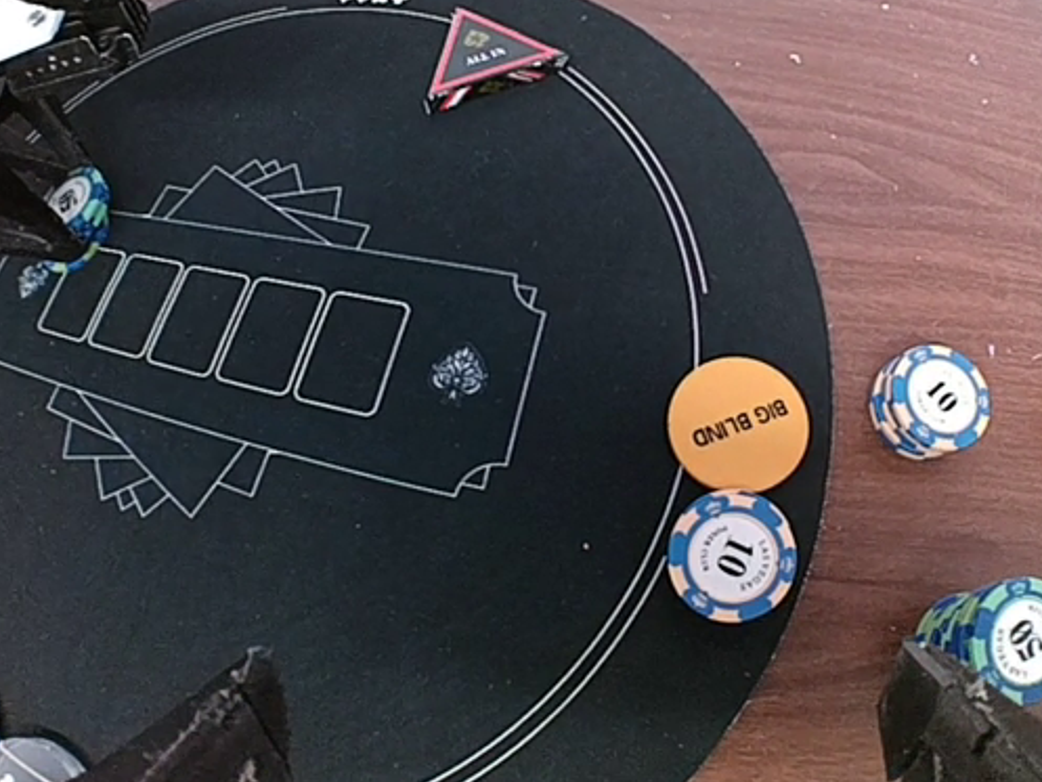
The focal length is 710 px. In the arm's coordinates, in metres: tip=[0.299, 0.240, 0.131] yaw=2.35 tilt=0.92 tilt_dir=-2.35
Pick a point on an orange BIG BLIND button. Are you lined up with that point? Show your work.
Orange BIG BLIND button: at (734, 411)
Going straight down, the gripper lands at: (598, 696)
Offset right in the image: about 0.048 m
Offset up in the image: about 0.092 m
Image right, in the arm's axes = (cos(yaw), sin(yaw)) = (cos(2.35), sin(2.35)) = (-0.703, 0.711)
Image up, in the arm's axes = (-sin(yaw), cos(yaw)) = (-0.711, -0.703)
Move = offset right * image right + offset up * image up = 0.048 * (-0.703, 0.711) + 0.092 * (-0.711, -0.703) = (-0.099, -0.031) m
Target = tip + move = (0.299, 0.240) + (-0.099, -0.031) = (0.200, 0.209) m
Length of the move = sqrt((-0.099)^2 + (-0.031)^2) = 0.104 m
Lined up (within 0.02 m)? 0.104 >= 0.02, so no
